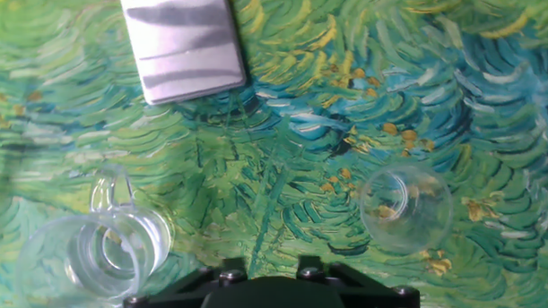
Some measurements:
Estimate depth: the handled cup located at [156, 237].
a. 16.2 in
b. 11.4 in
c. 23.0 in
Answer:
a.
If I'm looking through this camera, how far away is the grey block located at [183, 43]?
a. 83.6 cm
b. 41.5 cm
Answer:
b.
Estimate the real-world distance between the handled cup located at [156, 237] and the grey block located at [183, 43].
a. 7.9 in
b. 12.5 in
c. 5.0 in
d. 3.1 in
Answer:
a.
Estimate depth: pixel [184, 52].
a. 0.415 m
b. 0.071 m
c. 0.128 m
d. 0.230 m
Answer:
a.
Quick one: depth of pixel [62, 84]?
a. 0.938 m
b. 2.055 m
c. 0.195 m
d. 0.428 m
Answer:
d.
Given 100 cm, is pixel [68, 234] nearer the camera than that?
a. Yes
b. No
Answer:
a.
